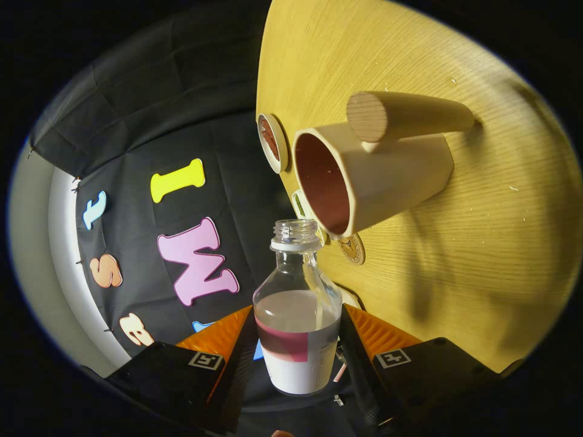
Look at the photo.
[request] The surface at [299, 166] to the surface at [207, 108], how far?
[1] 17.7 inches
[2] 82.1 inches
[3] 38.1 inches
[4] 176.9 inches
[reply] [3] 38.1 inches
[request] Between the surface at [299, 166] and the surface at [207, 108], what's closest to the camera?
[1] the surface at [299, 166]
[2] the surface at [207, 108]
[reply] [1] the surface at [299, 166]
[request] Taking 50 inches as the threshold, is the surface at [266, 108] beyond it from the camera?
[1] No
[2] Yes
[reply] [1] No
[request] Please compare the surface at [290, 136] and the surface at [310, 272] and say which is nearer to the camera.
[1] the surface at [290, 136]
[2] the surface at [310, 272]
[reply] [2] the surface at [310, 272]
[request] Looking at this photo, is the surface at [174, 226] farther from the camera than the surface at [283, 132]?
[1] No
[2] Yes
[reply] [2] Yes
